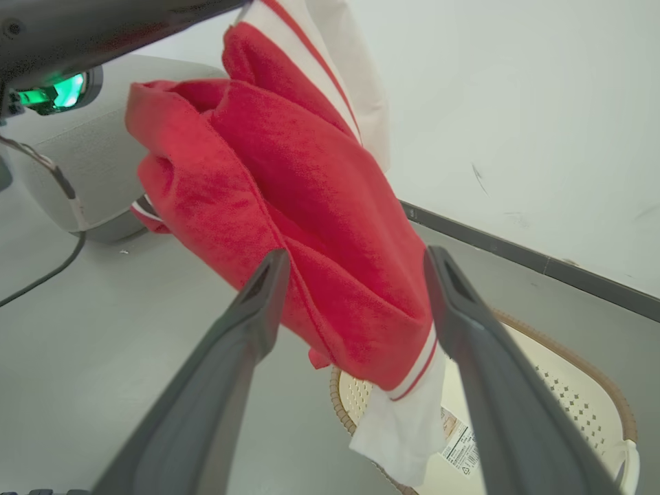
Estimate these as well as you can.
<question>What's the range from the camera to the basket near (586, 392) in millimeters? Roughly is fine. Answer in JSON.</question>
<answer>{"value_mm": 368}</answer>
<question>What's the range from the camera to the garment near (310, 205) in millimeters? Roughly is fine. Answer in JSON.</question>
<answer>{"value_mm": 141}</answer>
<question>What's the range from the camera to the surface at (59, 463) in millimeters? Roughly is fine. Answer in JSON.</question>
<answer>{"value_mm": 460}</answer>
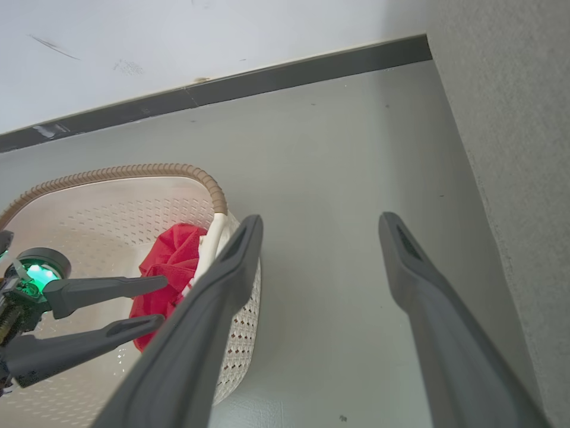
<question>What's the range from the camera to the basket near (103, 173) in millimeters? Roughly is fine. Answer in JSON.</question>
<answer>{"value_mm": 305}</answer>
<question>What's the range from the camera to the surface at (337, 93) in millimeters? Roughly is fine. Answer in JSON.</question>
<answer>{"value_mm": 468}</answer>
<question>What's the range from the camera to the surface at (8, 174) in millimeters? Roughly is fine. Answer in JSON.</question>
<answer>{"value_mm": 644}</answer>
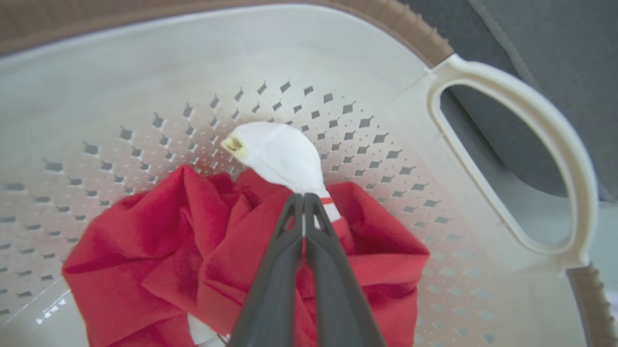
<question>What's the range from the camera to the surface at (551, 58) in millimeters? Roughly is fine. Answer in JSON.</question>
<answer>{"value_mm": 211}</answer>
<question>What's the range from the camera to the surface at (487, 282) in millimeters? Roughly is fine. Answer in JSON.</question>
<answer>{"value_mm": 131}</answer>
<question>What's the range from the camera to the surface at (444, 53) in millimeters? Roughly is fine. Answer in JSON.</question>
<answer>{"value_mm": 96}</answer>
